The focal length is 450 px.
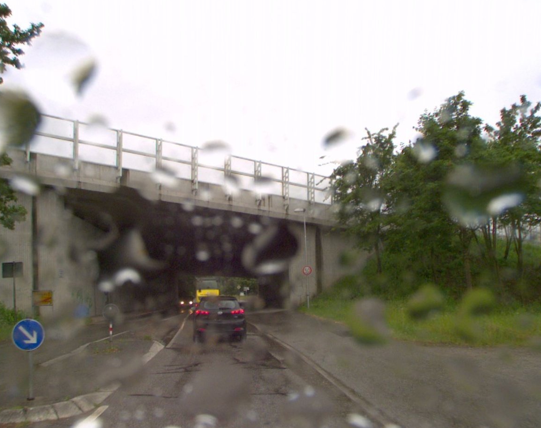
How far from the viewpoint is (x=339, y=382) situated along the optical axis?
23.6 ft

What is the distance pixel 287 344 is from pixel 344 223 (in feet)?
67.5

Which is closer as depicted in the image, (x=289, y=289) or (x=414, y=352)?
(x=414, y=352)

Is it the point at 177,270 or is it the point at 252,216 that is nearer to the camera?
the point at 252,216

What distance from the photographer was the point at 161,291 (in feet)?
188

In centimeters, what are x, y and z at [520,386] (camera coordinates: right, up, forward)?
(363, -252, 679)

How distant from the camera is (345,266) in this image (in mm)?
38005

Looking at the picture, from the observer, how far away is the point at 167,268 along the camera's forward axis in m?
66.3

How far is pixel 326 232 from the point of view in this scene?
37276 millimetres

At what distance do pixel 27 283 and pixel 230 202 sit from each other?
13771 millimetres

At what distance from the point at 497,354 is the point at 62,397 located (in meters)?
8.95

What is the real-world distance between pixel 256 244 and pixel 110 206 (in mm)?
19444

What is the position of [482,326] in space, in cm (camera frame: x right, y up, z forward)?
(585, -313, 1306)

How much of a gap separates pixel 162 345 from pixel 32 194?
15.9m

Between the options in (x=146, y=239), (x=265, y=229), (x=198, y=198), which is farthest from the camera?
(x=146, y=239)

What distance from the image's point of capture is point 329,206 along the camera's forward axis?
120 feet

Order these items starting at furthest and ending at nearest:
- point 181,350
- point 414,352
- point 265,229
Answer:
point 265,229
point 181,350
point 414,352

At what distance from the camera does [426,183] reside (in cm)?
2144

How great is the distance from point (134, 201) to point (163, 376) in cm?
2168

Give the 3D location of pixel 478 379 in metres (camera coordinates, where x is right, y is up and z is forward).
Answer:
(3.31, -2.64, 7.37)

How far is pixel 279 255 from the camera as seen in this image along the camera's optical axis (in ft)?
137

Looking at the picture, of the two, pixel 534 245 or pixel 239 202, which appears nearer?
pixel 239 202

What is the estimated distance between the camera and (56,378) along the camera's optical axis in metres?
5.51
